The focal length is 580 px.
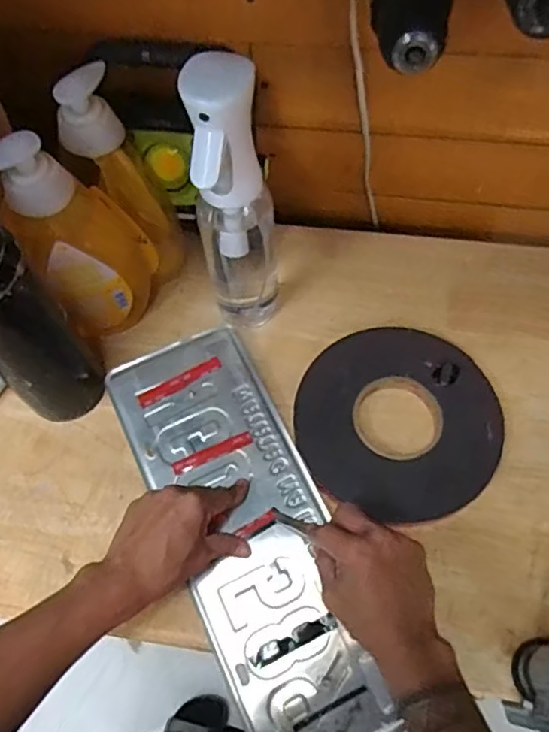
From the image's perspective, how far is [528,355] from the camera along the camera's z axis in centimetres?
59.7

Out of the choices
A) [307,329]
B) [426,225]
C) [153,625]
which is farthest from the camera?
[426,225]

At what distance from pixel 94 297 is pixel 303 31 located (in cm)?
31.2

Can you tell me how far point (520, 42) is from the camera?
51.3cm

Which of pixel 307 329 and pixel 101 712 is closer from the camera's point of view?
pixel 307 329

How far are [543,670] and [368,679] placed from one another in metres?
0.130

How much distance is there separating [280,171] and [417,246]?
0.180 metres

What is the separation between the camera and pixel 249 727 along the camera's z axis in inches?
17.91

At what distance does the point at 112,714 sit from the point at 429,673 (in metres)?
1.028

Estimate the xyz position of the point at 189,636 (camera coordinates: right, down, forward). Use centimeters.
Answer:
(-7.3, 23.2, 50.0)

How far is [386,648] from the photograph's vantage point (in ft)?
1.309

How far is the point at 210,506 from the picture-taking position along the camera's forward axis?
47.1 cm

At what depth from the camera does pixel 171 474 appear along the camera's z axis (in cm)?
53.7

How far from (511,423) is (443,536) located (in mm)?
133

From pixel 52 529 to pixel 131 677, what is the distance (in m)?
0.839

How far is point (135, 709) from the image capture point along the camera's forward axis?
118.5cm

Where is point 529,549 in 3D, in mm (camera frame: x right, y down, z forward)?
(223, 160, 512)

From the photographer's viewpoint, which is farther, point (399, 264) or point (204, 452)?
point (399, 264)

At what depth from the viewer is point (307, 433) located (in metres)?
0.552

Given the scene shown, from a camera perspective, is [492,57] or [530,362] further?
[530,362]

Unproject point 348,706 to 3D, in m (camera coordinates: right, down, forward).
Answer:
(0.058, 0.268, 0.460)

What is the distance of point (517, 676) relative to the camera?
46.2 centimetres

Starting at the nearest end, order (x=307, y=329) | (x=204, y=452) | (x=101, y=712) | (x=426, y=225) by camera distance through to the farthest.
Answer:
1. (x=204, y=452)
2. (x=307, y=329)
3. (x=426, y=225)
4. (x=101, y=712)
